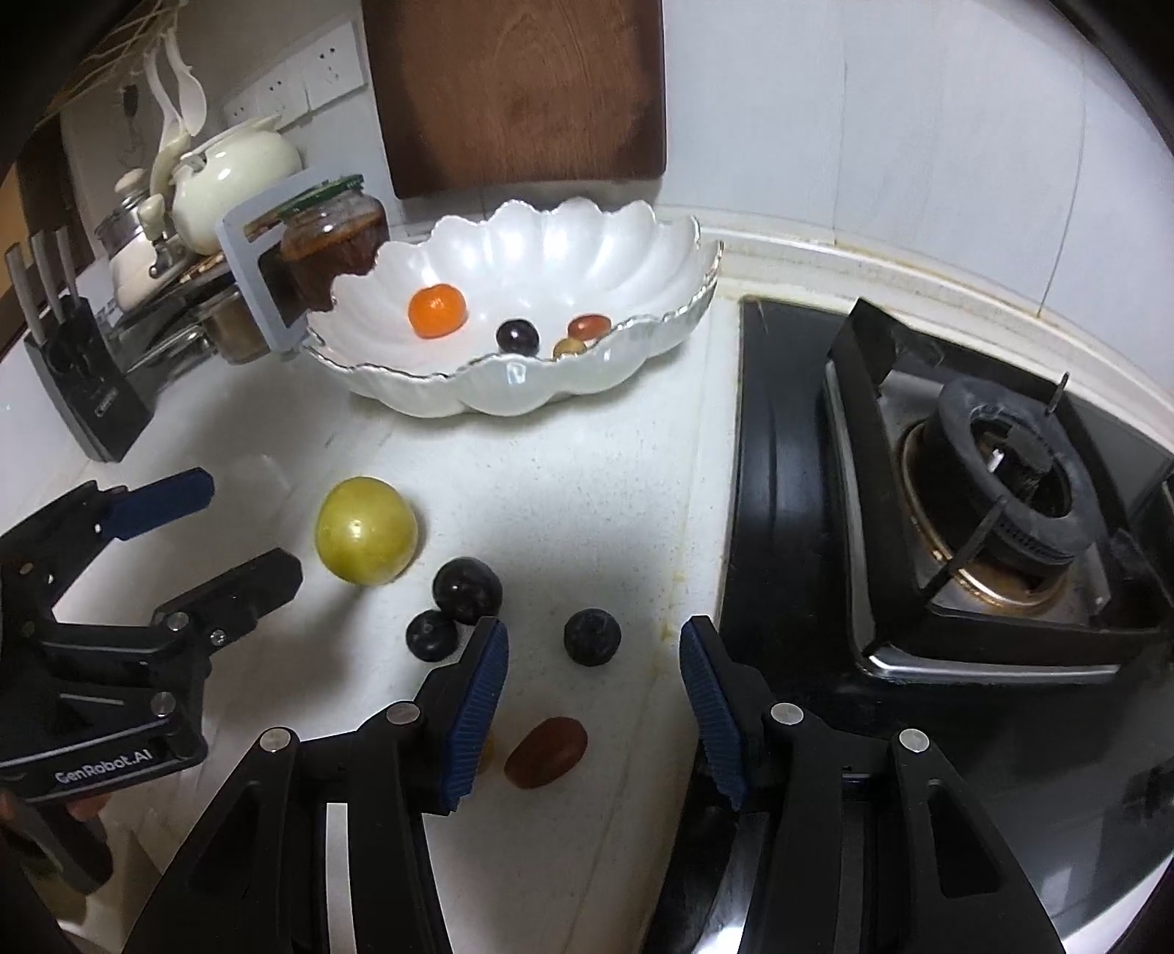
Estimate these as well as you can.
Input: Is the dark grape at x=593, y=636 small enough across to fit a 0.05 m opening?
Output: yep
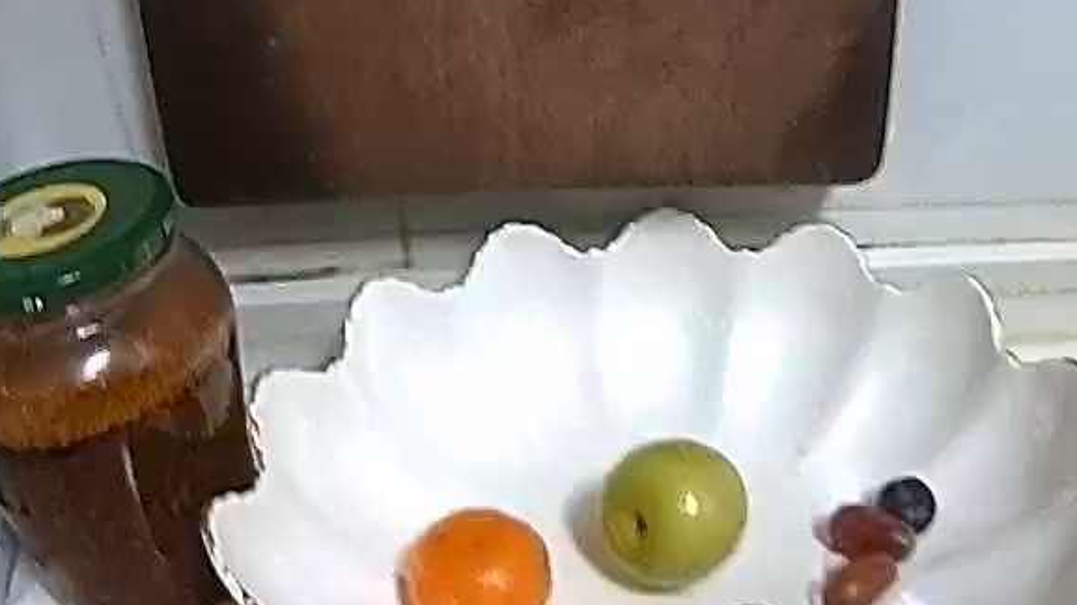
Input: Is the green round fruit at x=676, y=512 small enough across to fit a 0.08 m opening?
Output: yep
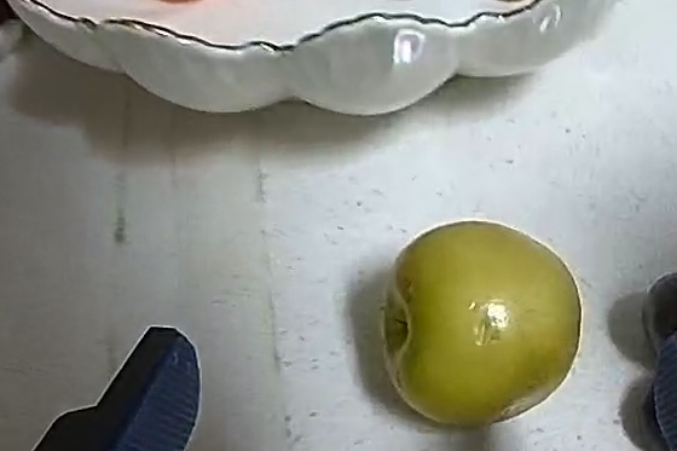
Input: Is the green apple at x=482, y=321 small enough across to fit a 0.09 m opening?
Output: yep
